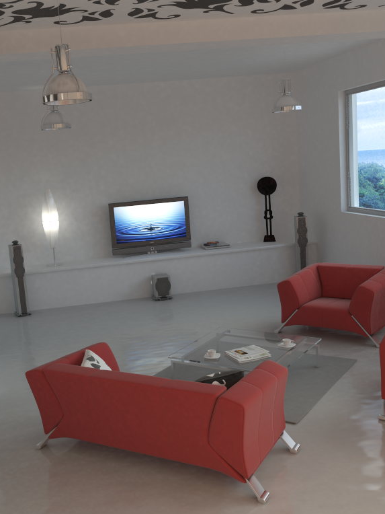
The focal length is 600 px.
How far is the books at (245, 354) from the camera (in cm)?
576.0
